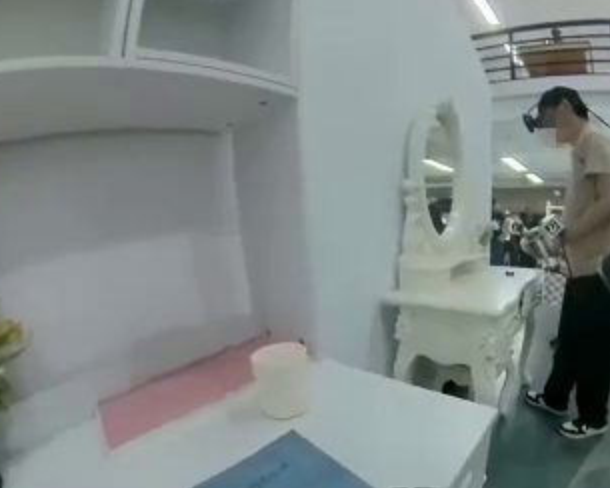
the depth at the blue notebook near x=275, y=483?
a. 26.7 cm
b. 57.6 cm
a
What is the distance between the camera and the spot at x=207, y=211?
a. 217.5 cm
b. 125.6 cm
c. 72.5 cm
c
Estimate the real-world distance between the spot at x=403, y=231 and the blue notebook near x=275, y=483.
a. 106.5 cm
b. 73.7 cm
a
